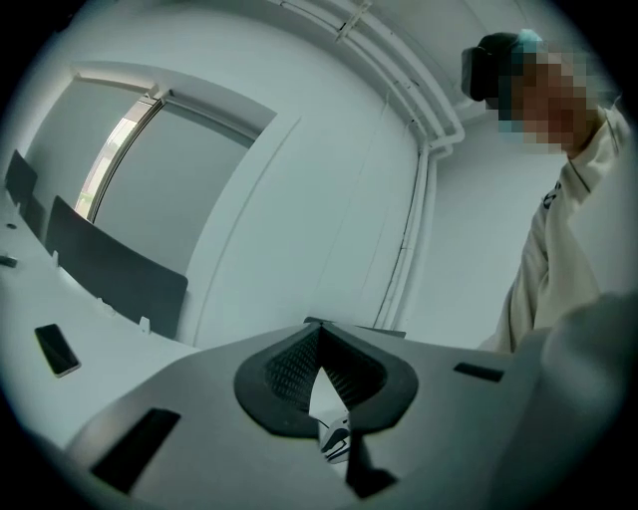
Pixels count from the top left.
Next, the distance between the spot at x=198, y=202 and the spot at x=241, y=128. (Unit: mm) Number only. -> 437
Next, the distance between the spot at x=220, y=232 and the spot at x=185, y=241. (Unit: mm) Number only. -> 262
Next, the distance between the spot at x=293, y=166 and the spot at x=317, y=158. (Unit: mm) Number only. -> 143
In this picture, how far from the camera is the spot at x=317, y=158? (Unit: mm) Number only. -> 675
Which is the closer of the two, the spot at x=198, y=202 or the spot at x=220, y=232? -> spot at x=220, y=232
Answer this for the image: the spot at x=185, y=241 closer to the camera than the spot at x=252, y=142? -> Yes.
